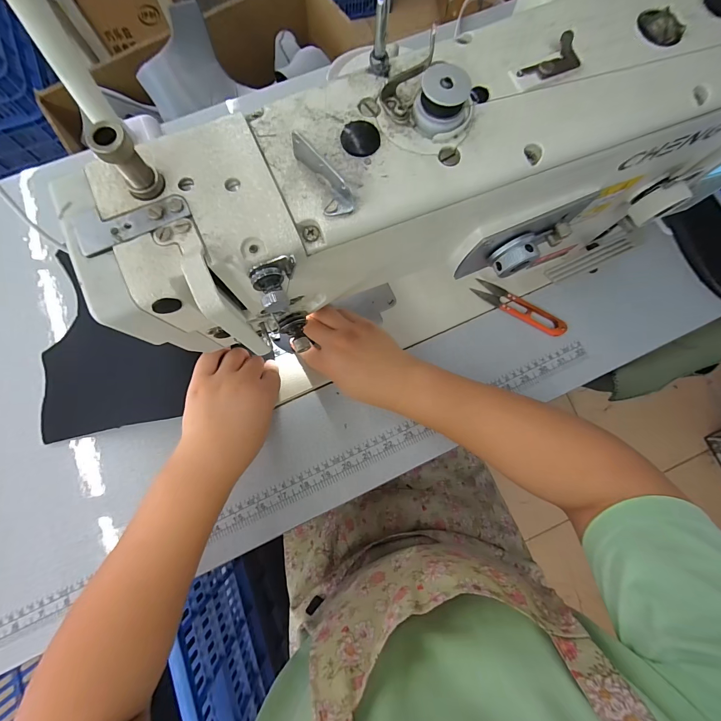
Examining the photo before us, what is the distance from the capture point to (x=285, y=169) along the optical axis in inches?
6.83

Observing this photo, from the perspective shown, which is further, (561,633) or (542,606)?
(542,606)

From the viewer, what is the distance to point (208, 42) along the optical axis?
572 mm

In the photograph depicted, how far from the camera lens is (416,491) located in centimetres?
52.5

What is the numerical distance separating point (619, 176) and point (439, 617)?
1.207ft

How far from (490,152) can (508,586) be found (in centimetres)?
30.4

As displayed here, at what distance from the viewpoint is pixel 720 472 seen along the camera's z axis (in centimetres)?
122.6

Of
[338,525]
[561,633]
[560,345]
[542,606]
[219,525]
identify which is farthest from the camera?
[338,525]

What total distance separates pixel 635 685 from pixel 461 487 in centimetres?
33.5

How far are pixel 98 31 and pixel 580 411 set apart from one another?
2.082m

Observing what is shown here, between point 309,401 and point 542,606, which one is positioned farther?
point 309,401

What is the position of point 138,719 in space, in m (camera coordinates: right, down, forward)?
(-0.167, 0.269, 0.248)

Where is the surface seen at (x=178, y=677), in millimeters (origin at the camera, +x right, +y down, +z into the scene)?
(-248, 433, 452)

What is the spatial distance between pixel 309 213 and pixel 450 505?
0.478 metres

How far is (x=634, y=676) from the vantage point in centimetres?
19.4

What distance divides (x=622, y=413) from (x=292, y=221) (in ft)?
4.493

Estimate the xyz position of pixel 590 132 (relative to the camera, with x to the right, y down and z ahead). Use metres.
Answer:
(0.132, -0.131, 0.190)

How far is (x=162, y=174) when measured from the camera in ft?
0.556

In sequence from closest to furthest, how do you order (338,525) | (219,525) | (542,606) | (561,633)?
(561,633), (542,606), (219,525), (338,525)

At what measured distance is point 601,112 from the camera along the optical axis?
7.50 inches

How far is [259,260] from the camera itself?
0.168m

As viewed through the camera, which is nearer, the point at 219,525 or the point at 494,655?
the point at 494,655

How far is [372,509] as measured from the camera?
0.522 meters
